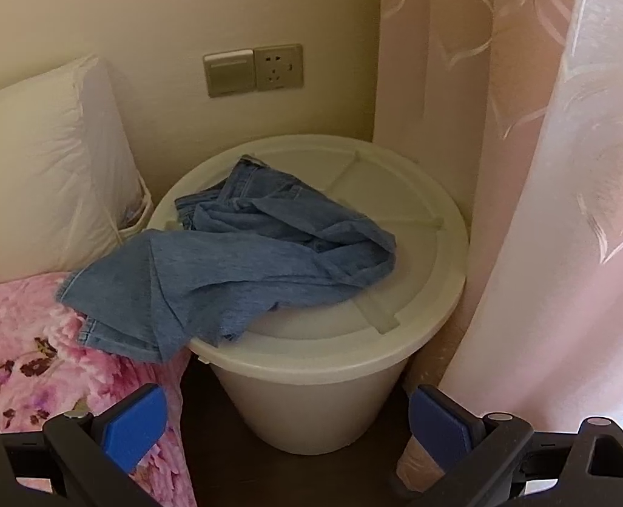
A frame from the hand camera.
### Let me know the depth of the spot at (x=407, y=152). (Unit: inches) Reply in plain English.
The spot at (x=407, y=152) lies at roughly 29.4 in from the camera.

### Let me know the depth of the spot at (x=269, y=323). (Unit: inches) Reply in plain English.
The spot at (x=269, y=323) lies at roughly 20.8 in from the camera.

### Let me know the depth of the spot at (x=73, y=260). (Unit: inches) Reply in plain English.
The spot at (x=73, y=260) lies at roughly 25.4 in from the camera.

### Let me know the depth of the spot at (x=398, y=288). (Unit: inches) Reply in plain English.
The spot at (x=398, y=288) lies at roughly 22.7 in from the camera.

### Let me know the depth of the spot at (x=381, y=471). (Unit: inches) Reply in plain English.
The spot at (x=381, y=471) lies at roughly 35.5 in from the camera.

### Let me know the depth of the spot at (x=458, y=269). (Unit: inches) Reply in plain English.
The spot at (x=458, y=269) lies at roughly 23.5 in from the camera.

